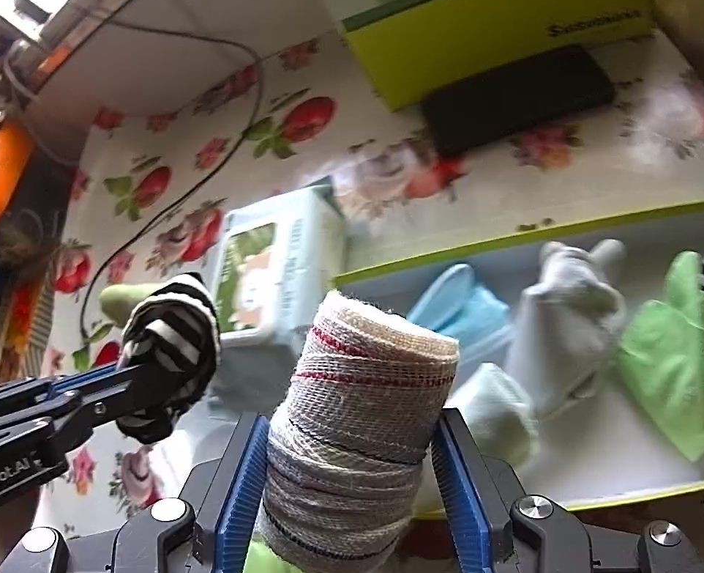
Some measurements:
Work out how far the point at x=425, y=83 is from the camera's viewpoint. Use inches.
14.5 inches.
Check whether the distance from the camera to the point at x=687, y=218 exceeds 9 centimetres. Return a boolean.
true
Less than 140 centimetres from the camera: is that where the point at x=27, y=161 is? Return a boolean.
true
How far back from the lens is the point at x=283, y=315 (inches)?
10.7 inches, roughly.
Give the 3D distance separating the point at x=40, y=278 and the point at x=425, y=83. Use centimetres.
Estimated: 69.1 centimetres.
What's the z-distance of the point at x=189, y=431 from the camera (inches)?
13.6 inches or so.
